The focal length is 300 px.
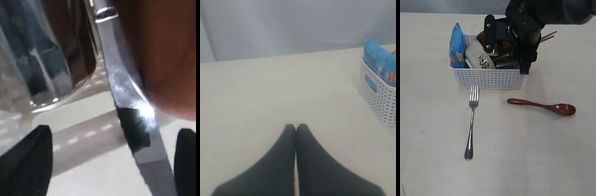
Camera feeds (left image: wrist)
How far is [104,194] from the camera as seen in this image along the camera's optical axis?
32.2 centimetres

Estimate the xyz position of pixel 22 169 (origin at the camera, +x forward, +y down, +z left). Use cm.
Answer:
(8.7, 2.0, 2.1)

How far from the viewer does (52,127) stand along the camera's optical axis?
0.25m

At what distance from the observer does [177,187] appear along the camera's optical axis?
0.384 feet

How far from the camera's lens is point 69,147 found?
0.15 metres

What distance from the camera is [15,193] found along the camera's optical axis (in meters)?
0.08

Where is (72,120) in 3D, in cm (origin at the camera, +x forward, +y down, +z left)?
(25.5, 1.9, 2.1)

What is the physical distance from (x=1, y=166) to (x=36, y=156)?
0.01 meters

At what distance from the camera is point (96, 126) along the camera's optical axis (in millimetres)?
162

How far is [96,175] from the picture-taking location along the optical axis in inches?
11.86

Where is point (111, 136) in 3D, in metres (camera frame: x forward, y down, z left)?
(0.160, 0.020, -0.007)

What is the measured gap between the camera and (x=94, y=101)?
0.26 metres

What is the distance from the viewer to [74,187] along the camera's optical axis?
291 millimetres

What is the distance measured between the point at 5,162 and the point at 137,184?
0.918ft
